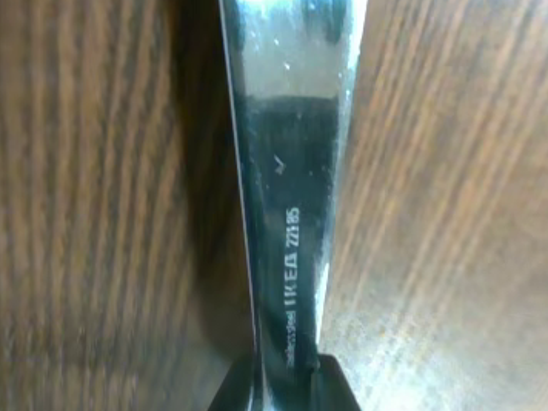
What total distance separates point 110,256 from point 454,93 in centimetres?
6.2

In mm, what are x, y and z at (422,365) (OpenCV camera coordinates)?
(32, 35, 109)

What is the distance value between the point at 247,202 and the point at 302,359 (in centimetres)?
3.1

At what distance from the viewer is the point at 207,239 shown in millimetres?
85

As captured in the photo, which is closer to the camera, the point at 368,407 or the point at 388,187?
the point at 388,187

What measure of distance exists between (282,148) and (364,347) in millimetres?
52

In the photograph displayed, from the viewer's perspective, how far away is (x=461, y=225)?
0.298 feet

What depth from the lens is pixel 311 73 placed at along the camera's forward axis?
0.07 m

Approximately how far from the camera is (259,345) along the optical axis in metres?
0.09

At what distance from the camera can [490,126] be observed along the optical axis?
0.08 meters

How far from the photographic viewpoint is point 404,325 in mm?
102

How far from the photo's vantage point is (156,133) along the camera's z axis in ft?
0.24

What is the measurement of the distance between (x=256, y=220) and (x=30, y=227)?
36mm

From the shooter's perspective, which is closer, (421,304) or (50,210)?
(50,210)

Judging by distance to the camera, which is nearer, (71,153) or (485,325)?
(71,153)

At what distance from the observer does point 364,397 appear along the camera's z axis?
0.11 metres

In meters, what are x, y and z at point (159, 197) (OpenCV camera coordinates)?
(-0.018, -0.001, 0.080)

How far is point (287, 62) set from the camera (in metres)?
0.07

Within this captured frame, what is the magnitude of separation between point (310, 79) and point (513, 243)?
54mm

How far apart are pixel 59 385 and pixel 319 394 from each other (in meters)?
0.05

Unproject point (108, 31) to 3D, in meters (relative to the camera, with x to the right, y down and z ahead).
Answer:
(-0.022, -0.023, 0.066)
